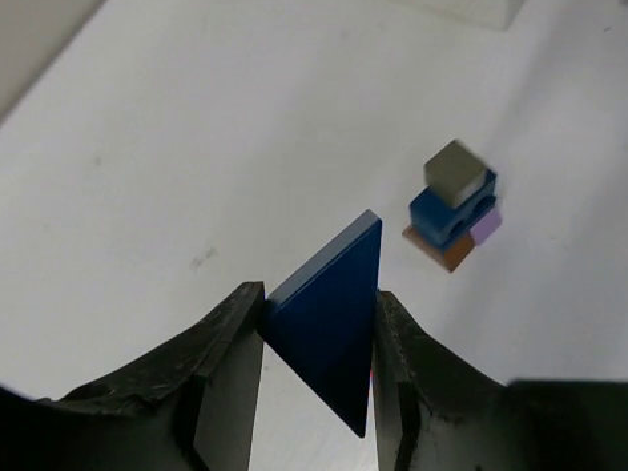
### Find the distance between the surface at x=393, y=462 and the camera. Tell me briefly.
The depth of the surface at x=393, y=462 is 9.2cm.

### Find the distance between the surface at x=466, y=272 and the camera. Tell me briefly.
The depth of the surface at x=466, y=272 is 40.5cm.

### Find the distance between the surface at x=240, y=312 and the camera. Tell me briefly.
The depth of the surface at x=240, y=312 is 12.1cm.

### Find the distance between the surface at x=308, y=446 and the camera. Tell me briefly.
The depth of the surface at x=308, y=446 is 38.3cm.

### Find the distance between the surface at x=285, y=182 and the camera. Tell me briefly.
The depth of the surface at x=285, y=182 is 47.5cm.

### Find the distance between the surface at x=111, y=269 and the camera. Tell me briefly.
The depth of the surface at x=111, y=269 is 48.2cm.

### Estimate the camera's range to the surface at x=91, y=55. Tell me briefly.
Looking through the camera, the surface at x=91, y=55 is about 59.7cm away.

